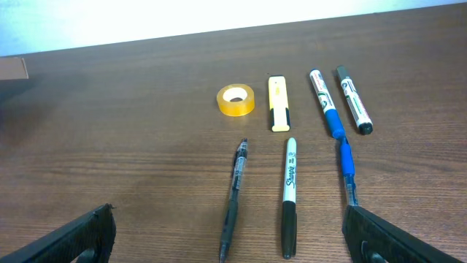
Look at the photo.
Query: Fingertips: closer than 9.5 cm to the blue pen at (346,150)?
Result: no
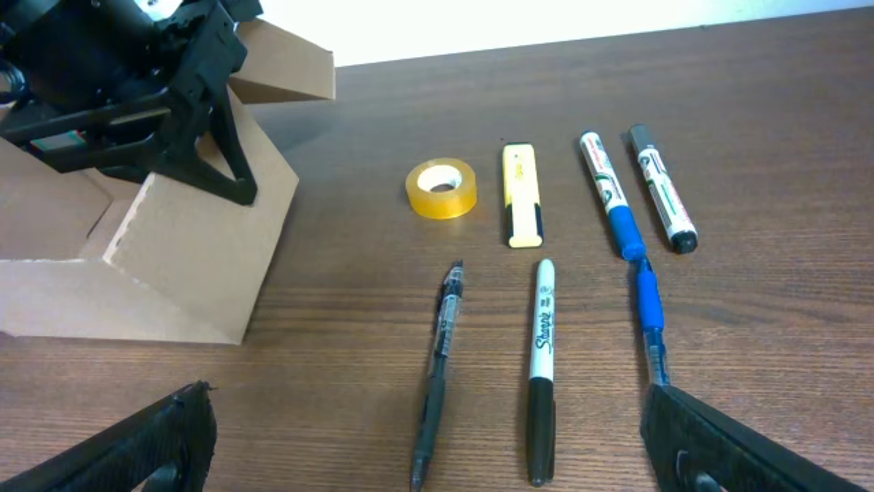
Query: Fingertips: closer than 9.3 cm to the blue pen at (630,241)?
Result: no
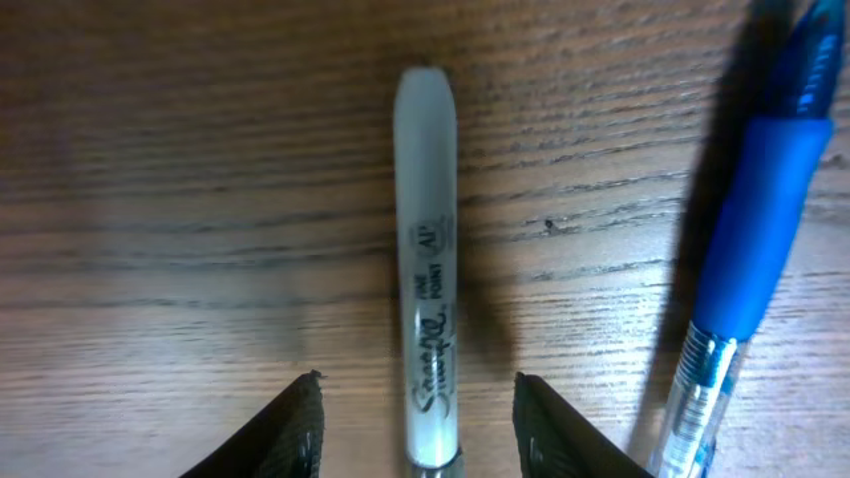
Query: Fingertips: closer than 4 cm to the blue pen at (789,130)?
Result: no
